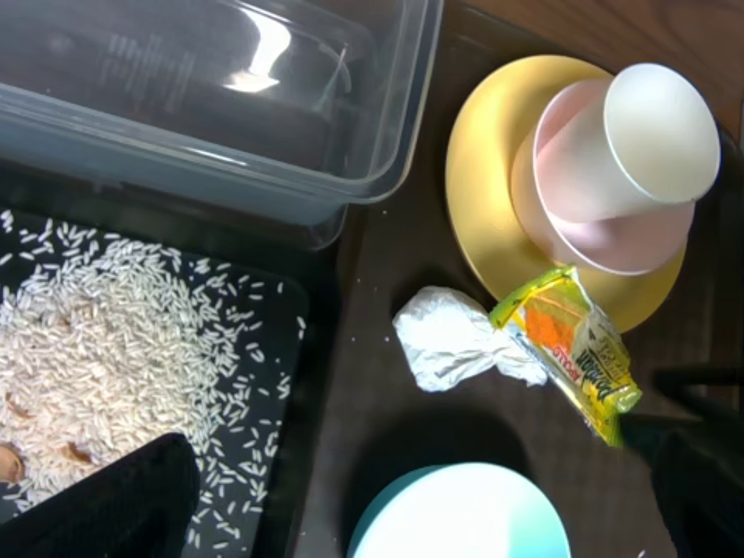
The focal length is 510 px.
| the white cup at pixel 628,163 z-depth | 25 cm |
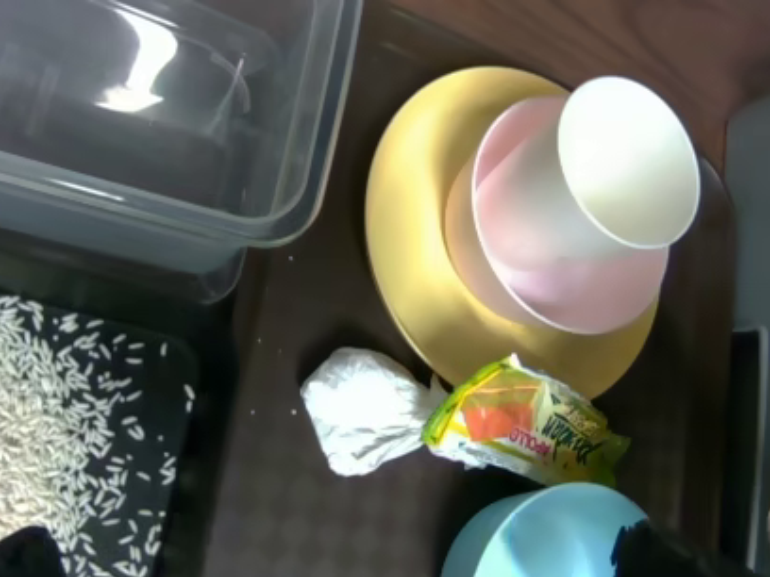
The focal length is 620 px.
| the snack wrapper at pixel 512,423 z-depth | 29 cm |
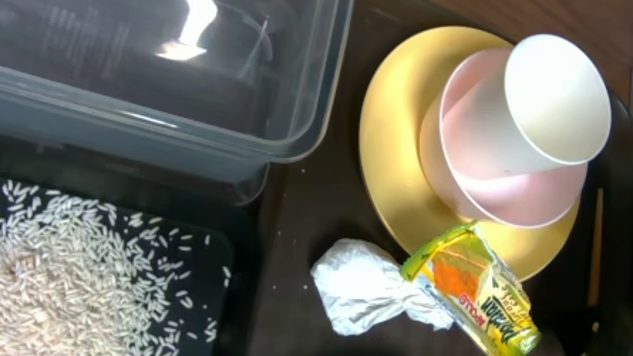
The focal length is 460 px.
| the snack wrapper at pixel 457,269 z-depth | 28 cm |
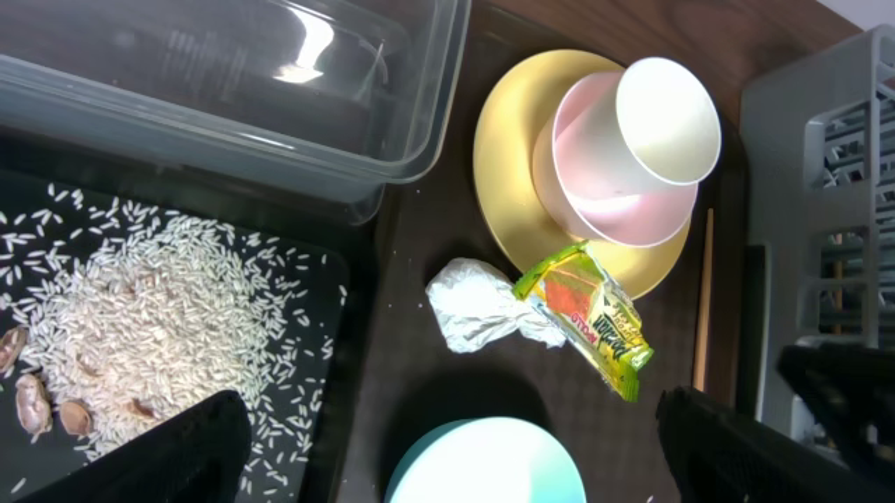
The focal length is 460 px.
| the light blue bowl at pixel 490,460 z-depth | 27 cm |
